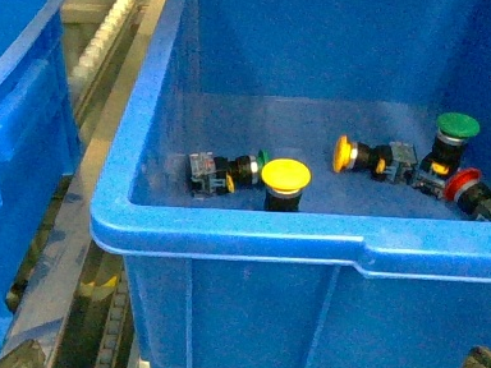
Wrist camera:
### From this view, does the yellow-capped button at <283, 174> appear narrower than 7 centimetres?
yes

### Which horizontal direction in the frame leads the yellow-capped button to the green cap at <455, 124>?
right

